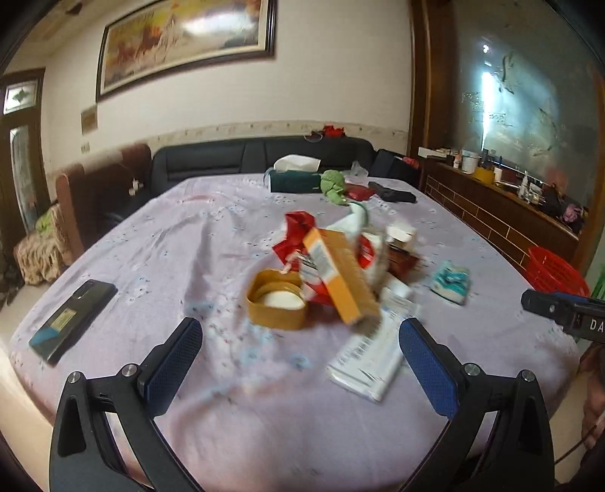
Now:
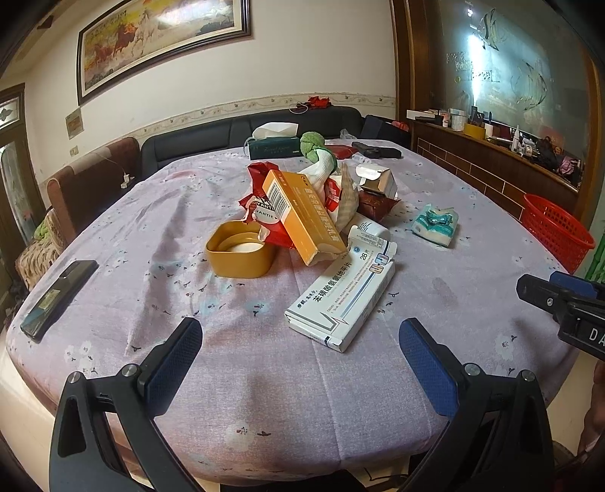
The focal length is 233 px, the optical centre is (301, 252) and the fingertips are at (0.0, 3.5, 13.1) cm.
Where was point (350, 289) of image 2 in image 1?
[382, 347]
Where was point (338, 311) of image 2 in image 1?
[374, 368]
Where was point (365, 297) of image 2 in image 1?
[394, 355]
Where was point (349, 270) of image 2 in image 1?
[380, 329]
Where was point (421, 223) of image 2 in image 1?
[439, 281]
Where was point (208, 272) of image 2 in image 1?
[244, 319]
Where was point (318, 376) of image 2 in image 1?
[359, 423]
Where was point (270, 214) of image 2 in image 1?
[313, 273]
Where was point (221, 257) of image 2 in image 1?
[264, 310]
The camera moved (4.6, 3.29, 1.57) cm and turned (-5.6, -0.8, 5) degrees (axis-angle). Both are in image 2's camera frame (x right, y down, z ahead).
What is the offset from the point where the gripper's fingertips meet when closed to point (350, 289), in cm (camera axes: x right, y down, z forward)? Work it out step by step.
Match in image 1: (382, 347)
Lens distortion: too large to triangulate
Estimated depth ≈ 18.7 cm
Right of the camera ≈ 4.1 cm
Down from the camera ≈ 3.1 cm
From the fingertips = (right, down, depth) - fingertips = (4.1, 3.1, 18.7) - (0.0, 3.5, 13.1) = (4.1, -0.4, 5.6) cm
Between the fingers? no
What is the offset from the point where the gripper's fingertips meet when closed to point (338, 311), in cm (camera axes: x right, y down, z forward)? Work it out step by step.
Match in image 1: (374, 368)
Lens distortion: too large to triangulate
Estimated depth ≈ 16.8 cm
Right of the camera ≈ 2.8 cm
Down from the camera ≈ 4.4 cm
From the fingertips = (right, down, depth) - fingertips = (2.8, 4.4, 16.8) - (0.0, 3.5, 13.1) = (2.8, 0.9, 3.7) cm
Between the fingers? no
